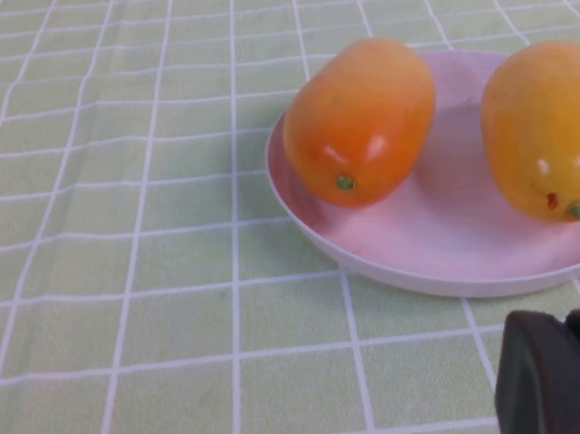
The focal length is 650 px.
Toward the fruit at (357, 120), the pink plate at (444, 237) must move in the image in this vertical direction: up.
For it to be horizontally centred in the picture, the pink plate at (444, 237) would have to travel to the left.
